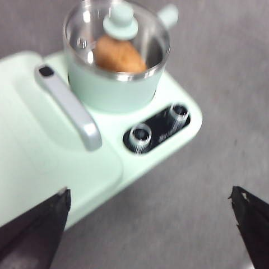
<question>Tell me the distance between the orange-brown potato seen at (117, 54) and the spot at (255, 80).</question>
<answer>approximately 38.6 centimeters</answer>
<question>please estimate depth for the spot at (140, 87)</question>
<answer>approximately 37.3 centimeters</answer>
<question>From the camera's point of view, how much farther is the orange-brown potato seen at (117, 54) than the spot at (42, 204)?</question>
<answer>approximately 26.7 centimeters</answer>
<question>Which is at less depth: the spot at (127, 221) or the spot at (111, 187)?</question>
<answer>the spot at (111, 187)</answer>
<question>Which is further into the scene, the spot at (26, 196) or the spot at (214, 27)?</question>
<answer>the spot at (214, 27)</answer>
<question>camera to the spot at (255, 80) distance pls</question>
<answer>approximately 59.6 centimeters</answer>
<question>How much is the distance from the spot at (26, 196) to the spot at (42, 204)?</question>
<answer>approximately 22.6 centimeters</answer>
